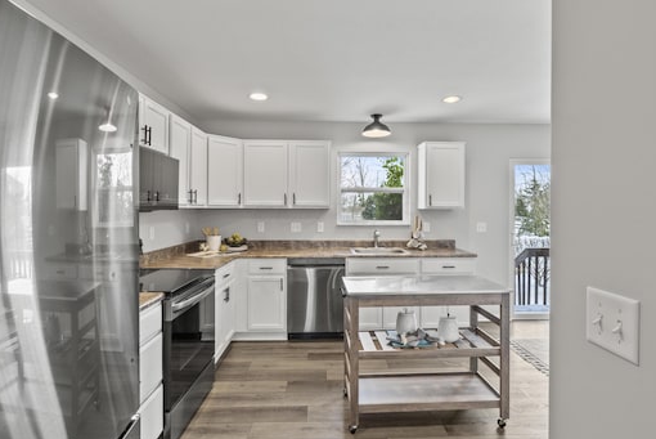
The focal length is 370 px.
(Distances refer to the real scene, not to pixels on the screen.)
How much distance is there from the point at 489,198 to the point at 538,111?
1159 mm

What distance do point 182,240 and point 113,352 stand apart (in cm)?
306

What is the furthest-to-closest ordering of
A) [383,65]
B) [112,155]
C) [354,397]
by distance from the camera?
[383,65]
[354,397]
[112,155]

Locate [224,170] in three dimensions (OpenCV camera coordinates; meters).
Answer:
(-1.15, -0.55, 4.12)

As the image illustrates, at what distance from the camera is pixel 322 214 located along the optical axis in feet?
15.2

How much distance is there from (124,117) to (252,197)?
122 inches

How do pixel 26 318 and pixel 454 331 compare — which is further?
pixel 454 331

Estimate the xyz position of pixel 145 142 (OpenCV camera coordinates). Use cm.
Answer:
(-128, -55, 263)

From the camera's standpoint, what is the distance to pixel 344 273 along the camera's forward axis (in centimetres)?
395

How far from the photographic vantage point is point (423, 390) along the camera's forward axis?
2.42 metres

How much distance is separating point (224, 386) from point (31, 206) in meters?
2.48

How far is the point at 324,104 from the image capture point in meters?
3.85

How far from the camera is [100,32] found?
7.49 feet

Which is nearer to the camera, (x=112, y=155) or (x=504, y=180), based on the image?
(x=112, y=155)

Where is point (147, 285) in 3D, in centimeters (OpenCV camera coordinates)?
(-108, 39, 223)

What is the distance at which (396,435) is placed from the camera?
2241mm

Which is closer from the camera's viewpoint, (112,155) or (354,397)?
(112,155)

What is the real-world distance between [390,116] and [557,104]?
141 inches

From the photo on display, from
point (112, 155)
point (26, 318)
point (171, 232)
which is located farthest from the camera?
point (171, 232)

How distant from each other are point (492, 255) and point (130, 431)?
439cm

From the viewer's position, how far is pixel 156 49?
8.28 feet

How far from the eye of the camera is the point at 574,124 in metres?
0.79

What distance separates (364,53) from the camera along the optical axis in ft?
8.40
